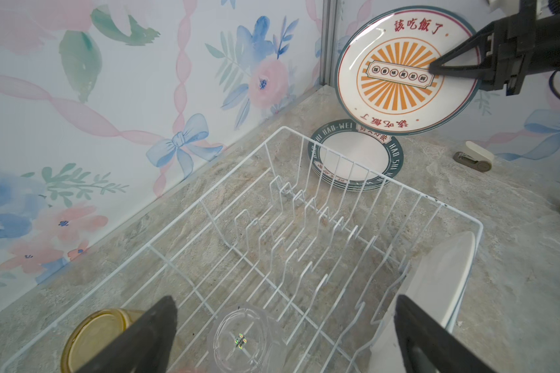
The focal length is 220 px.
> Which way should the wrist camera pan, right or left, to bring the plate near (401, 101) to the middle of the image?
right
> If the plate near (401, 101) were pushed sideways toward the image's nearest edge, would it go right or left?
right
